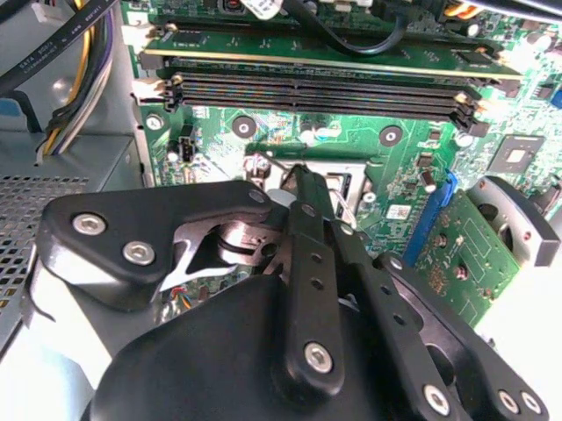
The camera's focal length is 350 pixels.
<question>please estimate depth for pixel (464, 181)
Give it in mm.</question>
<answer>~202 millimeters</answer>
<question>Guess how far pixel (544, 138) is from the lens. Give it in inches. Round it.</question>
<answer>~7 inches</answer>
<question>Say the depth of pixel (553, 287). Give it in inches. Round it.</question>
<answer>~11 inches</answer>
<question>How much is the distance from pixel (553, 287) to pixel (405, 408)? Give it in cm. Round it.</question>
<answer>~28 centimeters</answer>
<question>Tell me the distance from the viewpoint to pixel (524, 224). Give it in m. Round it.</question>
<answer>~0.14 meters</answer>
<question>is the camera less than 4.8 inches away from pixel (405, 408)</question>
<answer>Yes</answer>
